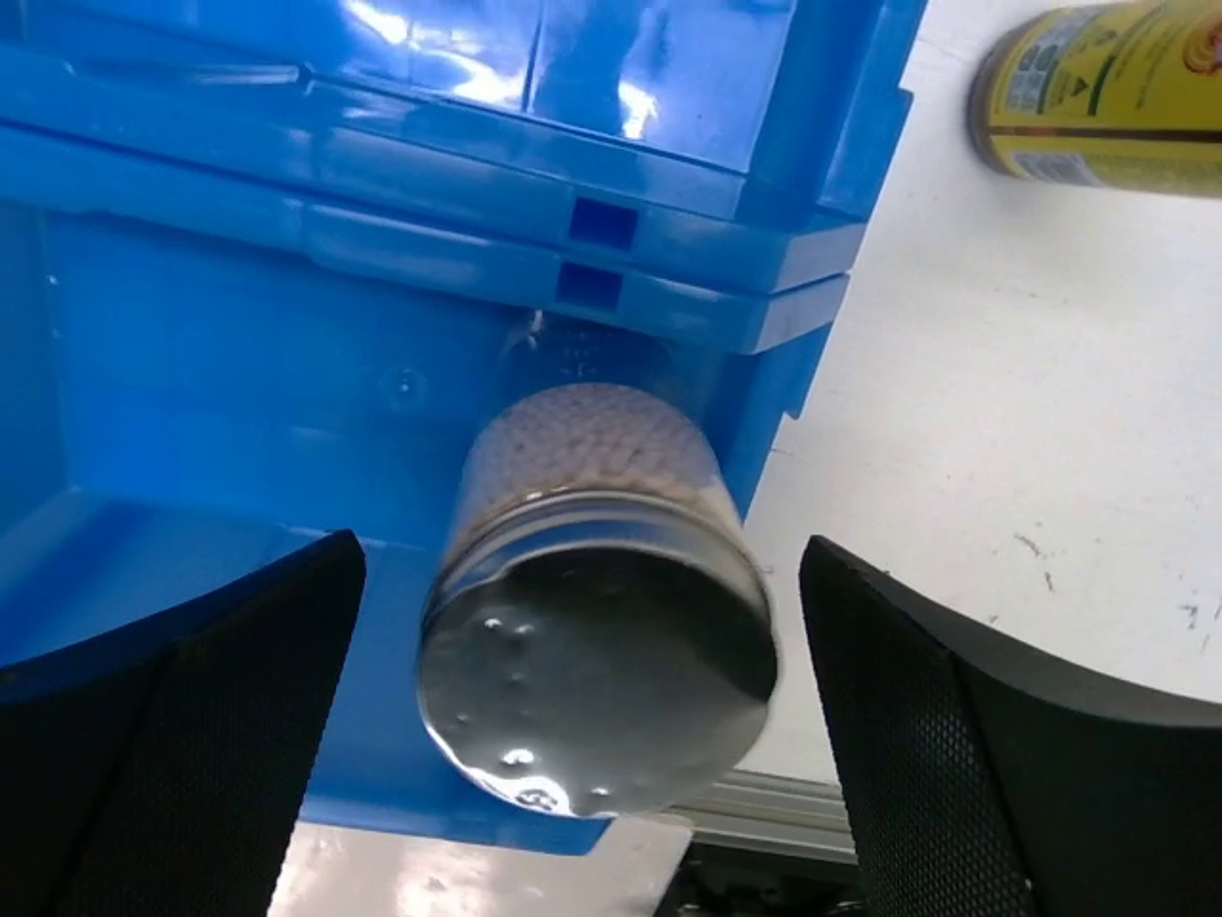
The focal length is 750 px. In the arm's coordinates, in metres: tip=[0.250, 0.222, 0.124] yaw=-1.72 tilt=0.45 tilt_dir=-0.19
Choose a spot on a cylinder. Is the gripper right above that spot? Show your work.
Cylinder: at (596, 673)
Going straight down, the gripper lands at: (579, 553)
Error right in the picture ≈ 0.003 m
Error up in the picture ≈ 0.003 m
Picture right, in the arm's axes = (cos(yaw), sin(yaw)) = (cos(-1.72), sin(-1.72)) = (-0.149, -0.989)
Picture up, in the arm's axes = (-sin(yaw), cos(yaw)) = (0.989, -0.149)
Move = error right * picture right + error up * picture up = 0.003 * (-0.149, -0.989) + 0.003 * (0.989, -0.149) = (0.003, -0.003) m
Goal = tip + move = (0.250, 0.222) + (0.003, -0.003) = (0.253, 0.219) m
Distance to move = sqrt(0.003^2 + (-0.003)^2) = 0.004 m
Lined up (within 0.02 m)? 0.004 < 0.02, so yes
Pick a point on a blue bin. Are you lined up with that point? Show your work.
Blue bin: at (252, 339)
Going straight down, the gripper lands at: (579, 553)
Error right in the picture ≈ -0.109 m
Error up in the picture ≈ 0.013 m
Picture right, in the arm's axes = (cos(yaw), sin(yaw)) = (cos(-1.72), sin(-1.72)) = (-0.149, -0.989)
Picture up, in the arm's axes = (-sin(yaw), cos(yaw)) = (0.989, -0.149)
Move = error right * picture right + error up * picture up = -0.109 * (-0.149, -0.989) + 0.013 * (0.989, -0.149) = (0.029, 0.106) m
Goal = tip + move = (0.250, 0.222) + (0.029, 0.106) = (0.279, 0.328) m
Distance to move = sqrt(0.029^2 + 0.106^2) = 0.110 m
Lined up (within 0.02 m)? 0.110 >= 0.02, so no
